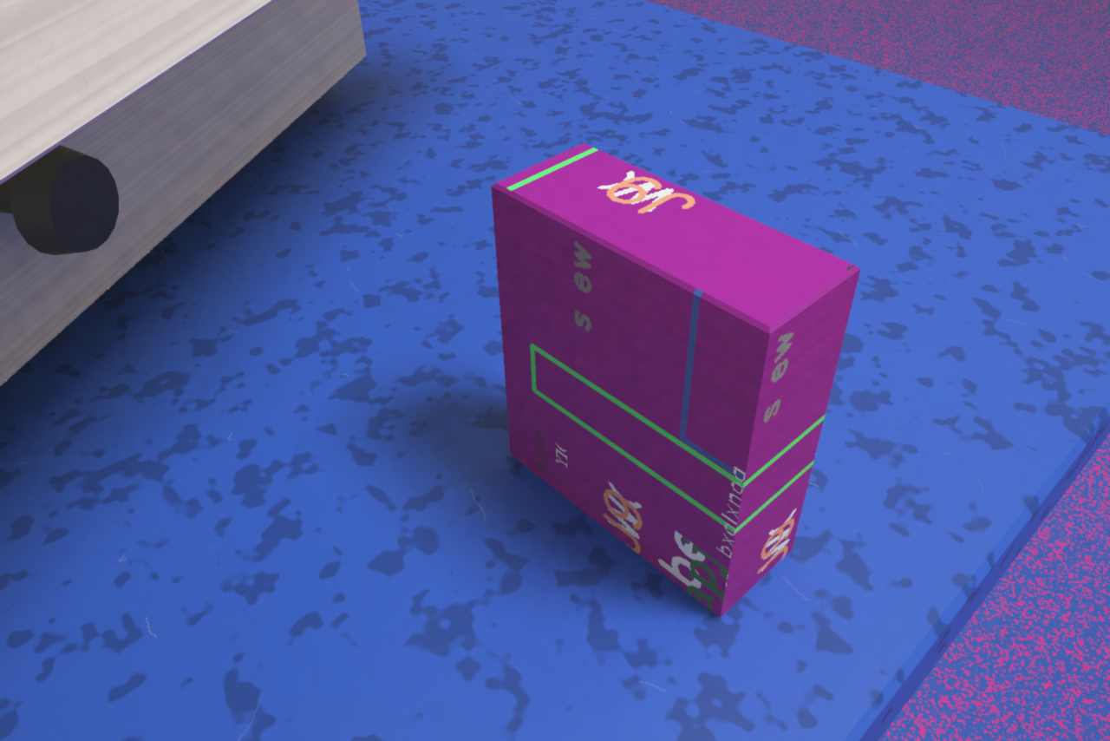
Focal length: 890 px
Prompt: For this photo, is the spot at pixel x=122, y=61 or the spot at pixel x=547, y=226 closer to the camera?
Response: spot at pixel x=122, y=61

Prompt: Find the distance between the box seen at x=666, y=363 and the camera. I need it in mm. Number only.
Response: 169

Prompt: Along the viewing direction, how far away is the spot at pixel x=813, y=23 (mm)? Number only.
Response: 2812

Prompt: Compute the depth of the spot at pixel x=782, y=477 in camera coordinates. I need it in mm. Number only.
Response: 182

